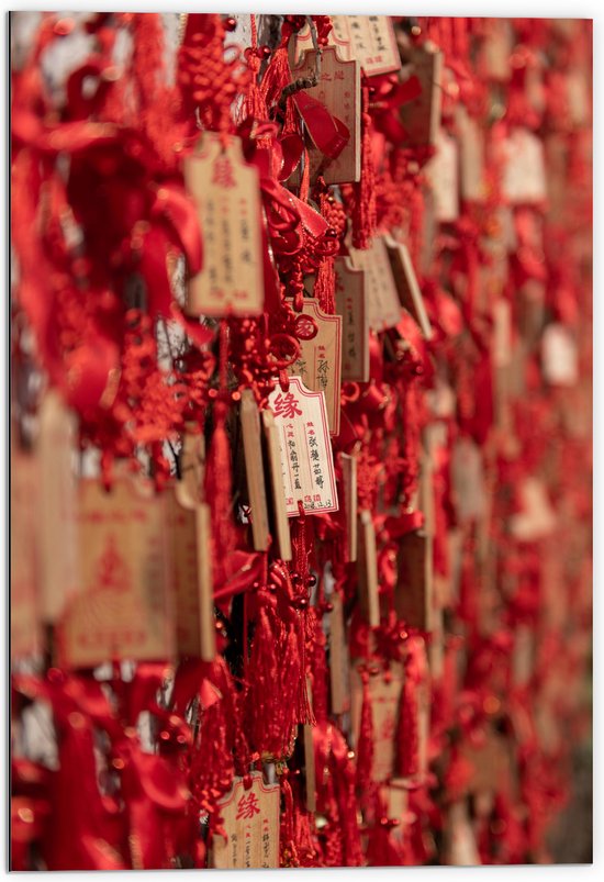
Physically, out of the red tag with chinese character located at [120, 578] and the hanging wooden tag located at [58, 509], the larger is the hanging wooden tag.
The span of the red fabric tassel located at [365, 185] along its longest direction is 11.2cm.
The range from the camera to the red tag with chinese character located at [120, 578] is 100.4cm.
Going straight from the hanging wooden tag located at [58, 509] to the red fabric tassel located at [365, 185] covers 41.7cm.
